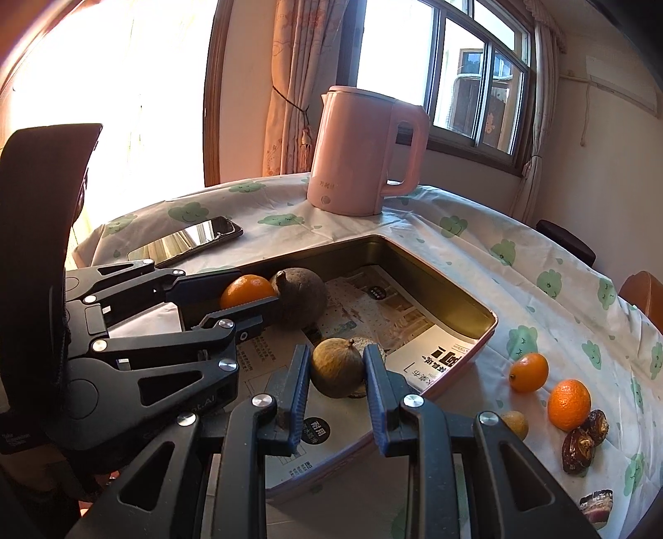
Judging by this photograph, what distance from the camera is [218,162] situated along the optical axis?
88.5 centimetres

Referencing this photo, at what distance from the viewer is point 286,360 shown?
0.175 metres

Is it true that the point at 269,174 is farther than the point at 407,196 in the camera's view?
Yes

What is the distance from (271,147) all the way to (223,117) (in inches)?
9.82

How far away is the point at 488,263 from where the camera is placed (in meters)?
0.320

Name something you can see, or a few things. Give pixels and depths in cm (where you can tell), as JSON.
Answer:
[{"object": "small yellow fruit", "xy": [516, 423]}, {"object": "small yellow-brown fruit", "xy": [337, 367], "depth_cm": 10.5}]

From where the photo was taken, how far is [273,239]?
0.318 m

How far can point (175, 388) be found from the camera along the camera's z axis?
7.4 cm

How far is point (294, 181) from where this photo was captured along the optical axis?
0.468 meters

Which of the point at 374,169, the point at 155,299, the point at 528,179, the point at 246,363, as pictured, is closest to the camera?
the point at 155,299

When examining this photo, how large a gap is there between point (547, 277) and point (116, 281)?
19.18 inches

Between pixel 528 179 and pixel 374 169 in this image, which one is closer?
pixel 374 169

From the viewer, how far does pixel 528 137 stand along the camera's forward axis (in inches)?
55.32

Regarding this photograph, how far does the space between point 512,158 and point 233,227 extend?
7.656 ft

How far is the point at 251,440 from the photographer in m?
0.058

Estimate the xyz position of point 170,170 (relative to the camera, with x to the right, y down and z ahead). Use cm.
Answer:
(-69.4, -48.7, 82.9)

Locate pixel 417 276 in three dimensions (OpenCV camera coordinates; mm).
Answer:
(78, -8, 229)

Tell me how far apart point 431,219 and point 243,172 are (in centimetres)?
85.3
